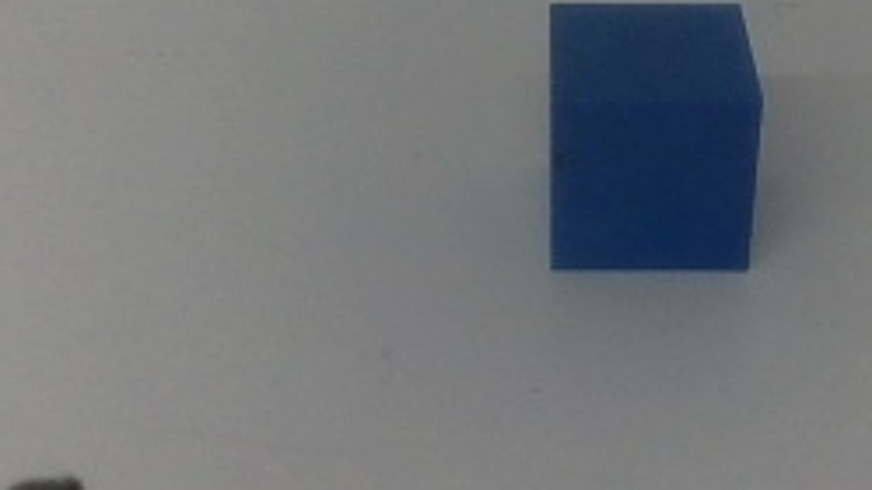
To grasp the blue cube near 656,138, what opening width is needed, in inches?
1.9 in
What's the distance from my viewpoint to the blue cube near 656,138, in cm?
37.2 cm
